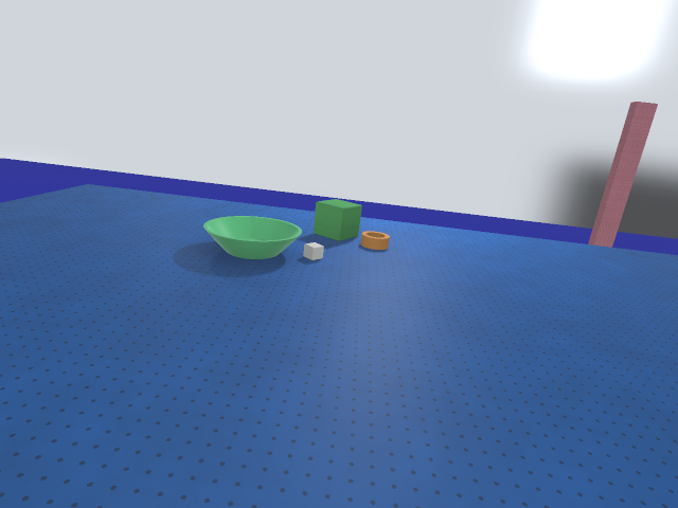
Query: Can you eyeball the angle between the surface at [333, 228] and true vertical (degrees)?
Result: 0
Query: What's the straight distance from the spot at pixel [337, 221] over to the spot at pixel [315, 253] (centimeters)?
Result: 12.4
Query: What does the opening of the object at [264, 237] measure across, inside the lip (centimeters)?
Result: 13.1
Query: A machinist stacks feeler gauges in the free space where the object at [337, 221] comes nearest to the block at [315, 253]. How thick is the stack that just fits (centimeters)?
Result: 9.6
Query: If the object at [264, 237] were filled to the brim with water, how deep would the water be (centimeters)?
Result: 2.9
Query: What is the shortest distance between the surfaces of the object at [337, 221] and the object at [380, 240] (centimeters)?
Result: 2.5
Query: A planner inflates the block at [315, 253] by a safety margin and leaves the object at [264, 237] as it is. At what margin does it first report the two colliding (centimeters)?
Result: 1.4
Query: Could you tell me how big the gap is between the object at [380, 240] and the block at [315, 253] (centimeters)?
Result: 10.8
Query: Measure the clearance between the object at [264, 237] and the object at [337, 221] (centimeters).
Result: 8.6
